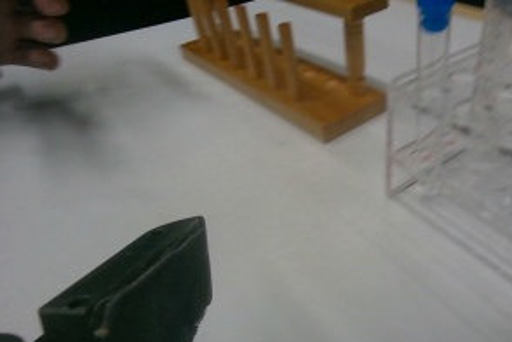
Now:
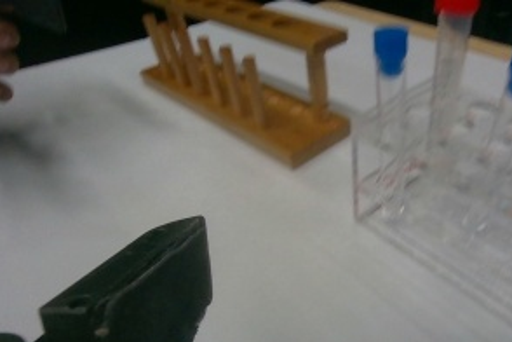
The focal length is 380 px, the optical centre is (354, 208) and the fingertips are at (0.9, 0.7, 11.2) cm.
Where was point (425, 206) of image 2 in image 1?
[465, 182]
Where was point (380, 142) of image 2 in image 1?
[418, 107]
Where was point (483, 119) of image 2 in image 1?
out of view
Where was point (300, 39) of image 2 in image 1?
[338, 5]
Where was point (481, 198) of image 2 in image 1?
out of view
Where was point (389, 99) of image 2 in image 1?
[430, 62]
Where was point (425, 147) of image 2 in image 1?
[468, 118]
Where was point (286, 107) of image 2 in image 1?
[321, 80]
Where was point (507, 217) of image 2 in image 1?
out of view
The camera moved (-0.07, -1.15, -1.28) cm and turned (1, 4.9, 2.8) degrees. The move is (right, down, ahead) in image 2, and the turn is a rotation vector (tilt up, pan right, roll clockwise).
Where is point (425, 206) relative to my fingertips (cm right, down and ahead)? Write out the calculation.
In image 1: (465, 182)
Lens distortion: small
Without the rotation = (465, 182) rotated by (-1, -4.9, -2.8) degrees = (429, 185)
Shift in y = 185 − 206 = -21 px
Pixels from centre = 185 − 208 = -23 px
Depth = (focal length × move down − pixels from centre × move ahead) / shift = (380 × (-1.15) − (-23) × (-1.28)) / (-21) = (-437 − 29.44) / (-21) = -466.44 / (-21) = 22.2 cm
Right of the camera = (x − centre x) × depth / focal length = (425 − 354) × 22.2 / 380 = 4.1 cm
Down from the camera = (y − centre y) × depth / focal length = (206 − 208) × 22.2 / 380 = -0.1 cm
From the fingertips = (right, down, depth) − fingertips = (4.1, -0.1, 22.2) − (0.9, 0.7, 11.2) = (3.2, -0.8, 11.0) cm
Would closing now pinch that exact spot? no
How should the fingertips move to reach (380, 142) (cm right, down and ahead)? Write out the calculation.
In image 1: (418, 107)
Lens distortion: small
Without the rotation = (418, 107) rotated by (-1, -4.9, -2.8) degrees = (380, 113)
Shift in y = 113 − 142 = -29 px
Pixels from centre = 113 − 208 = -95 px
Depth = (focal length × move down − pixels from centre × move ahead) / shift = (380 × (-1.15) − (-95) × (-1.28)) / (-29) = (-437 − 121.6) / (-29) = -558.6 / (-29) = 19.3 cm
Right of the camera = (x − centre x) × depth / focal length = (380 − 354) × 19.3 / 380 = 1.3 cm
Down from the camera = (y − centre y) × depth / focal length = (142 − 208) × 19.3 / 380 = -3.4 cm
From the fingertips = (right, down, depth) − fingertips = (1.3, -3.4, 19.3) − (0.9, 0.7, 11.2) = (0.4, -4.1, 8.1) cm
Would closing now pinch that exact spot? no
